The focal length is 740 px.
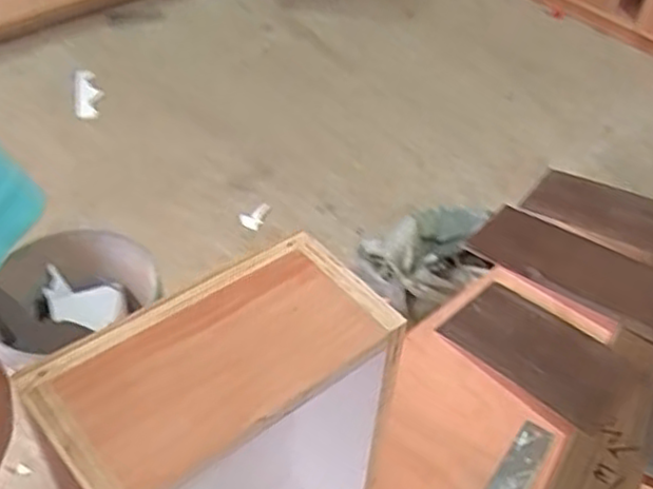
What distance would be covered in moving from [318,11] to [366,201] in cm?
111.9

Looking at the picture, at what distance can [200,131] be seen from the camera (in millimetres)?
2288

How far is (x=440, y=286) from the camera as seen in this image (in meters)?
1.465

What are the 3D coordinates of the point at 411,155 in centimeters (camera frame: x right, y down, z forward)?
(24.8, -25.9, 214.2)

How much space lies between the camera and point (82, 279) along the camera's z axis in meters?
1.508

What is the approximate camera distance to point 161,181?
2.037 meters

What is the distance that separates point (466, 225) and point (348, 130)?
0.899 metres

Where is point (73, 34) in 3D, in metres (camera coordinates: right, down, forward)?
(-0.872, -0.726, 2.599)

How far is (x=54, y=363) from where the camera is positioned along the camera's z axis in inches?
21.17

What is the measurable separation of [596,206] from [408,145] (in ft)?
3.018

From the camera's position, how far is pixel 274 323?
0.587 m

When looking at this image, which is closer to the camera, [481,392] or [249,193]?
[481,392]

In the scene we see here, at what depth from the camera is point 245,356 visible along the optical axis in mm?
561

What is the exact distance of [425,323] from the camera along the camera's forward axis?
113.7 cm

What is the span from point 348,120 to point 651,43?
1.099 metres

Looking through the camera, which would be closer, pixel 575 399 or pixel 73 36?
pixel 575 399

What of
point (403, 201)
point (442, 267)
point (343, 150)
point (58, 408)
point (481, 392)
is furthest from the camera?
point (343, 150)

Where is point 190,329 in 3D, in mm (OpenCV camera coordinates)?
(-106, 66, 583)

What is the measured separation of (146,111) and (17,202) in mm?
2072

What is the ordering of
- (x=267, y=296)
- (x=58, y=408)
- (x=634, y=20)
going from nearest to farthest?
(x=58, y=408), (x=267, y=296), (x=634, y=20)

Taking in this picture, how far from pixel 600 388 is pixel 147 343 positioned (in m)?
0.715

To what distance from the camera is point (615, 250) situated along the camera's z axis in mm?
1240

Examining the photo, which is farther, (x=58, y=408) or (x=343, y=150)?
(x=343, y=150)
